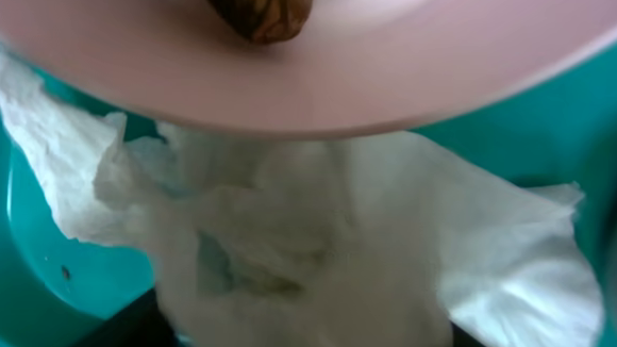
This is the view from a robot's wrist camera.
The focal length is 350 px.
lateral/vertical alignment correction for the teal tray at pixel <544, 138>
(in millimetres)

right: 70mm; up: 41mm

What distance is the teal tray at pixel <544, 138> from the camera at? (in millimetres)

91mm

